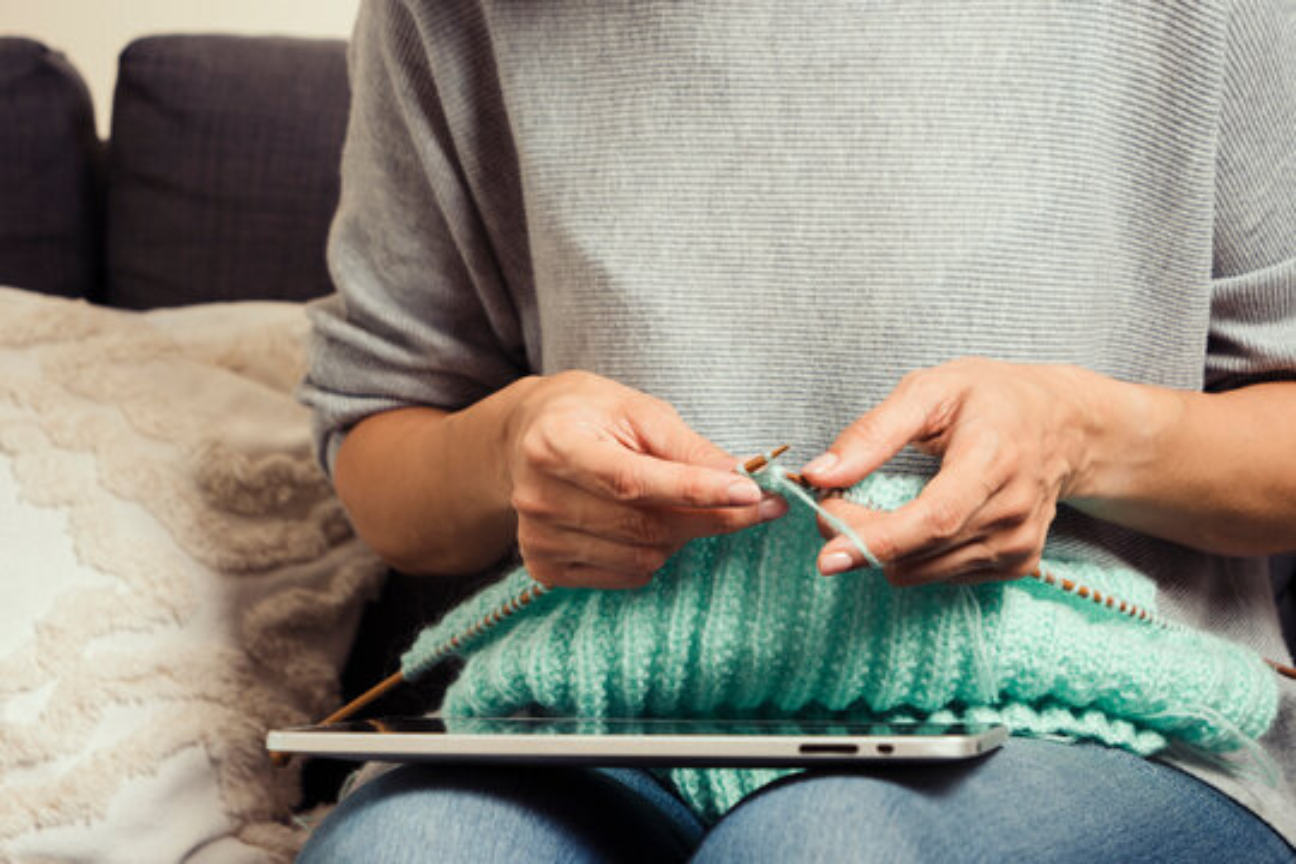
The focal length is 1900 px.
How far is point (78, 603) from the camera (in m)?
0.887
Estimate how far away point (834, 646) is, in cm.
70.0
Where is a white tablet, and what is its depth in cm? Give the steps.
Pixel: (634, 740)
Edge pixels: (267, 740), (1002, 740)
Size in pixels = 1002 - 267 = 735 px
Physical size: about 23.7 cm
Depth = focal length * physical size / size in pixels = 1900 * 23.7 / 735 = 61.3 cm
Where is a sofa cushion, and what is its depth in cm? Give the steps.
Pixel: (224, 169)
Edge pixels: (178, 303), (267, 39)
Size in pixels = sqrt((267 - 178)^2 + (303 - 39)^2) = 279 px
Physical size: about 17.9 cm
Depth = focal length * physical size / size in pixels = 1900 * 17.9 / 279 = 121.9 cm
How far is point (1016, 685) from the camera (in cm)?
69.1
